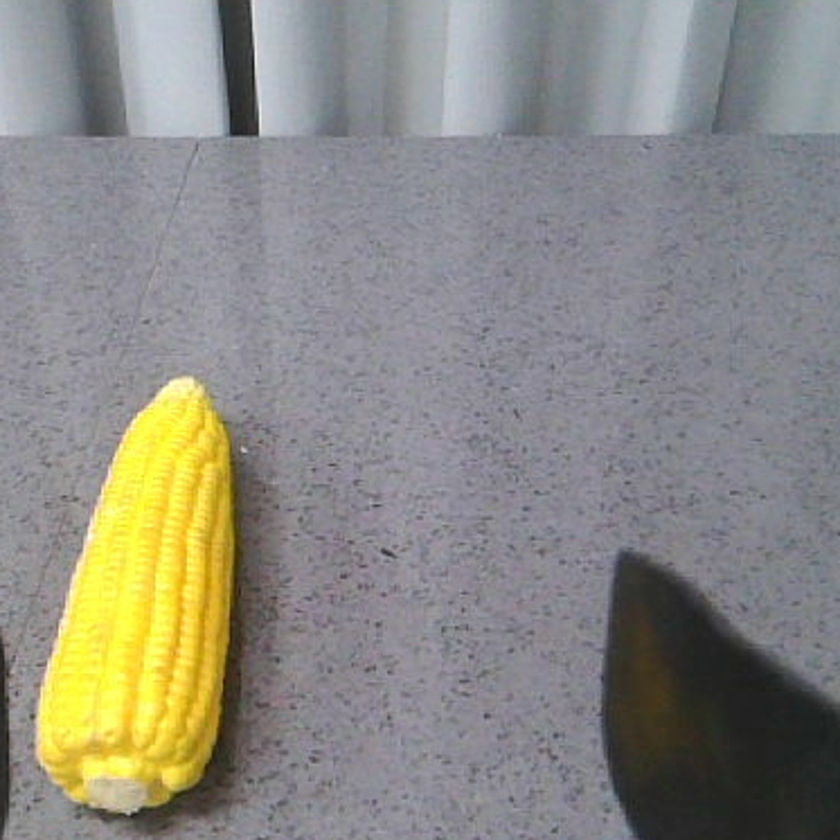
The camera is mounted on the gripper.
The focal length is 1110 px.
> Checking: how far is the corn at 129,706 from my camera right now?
~29.9 cm
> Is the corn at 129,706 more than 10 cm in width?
Nope
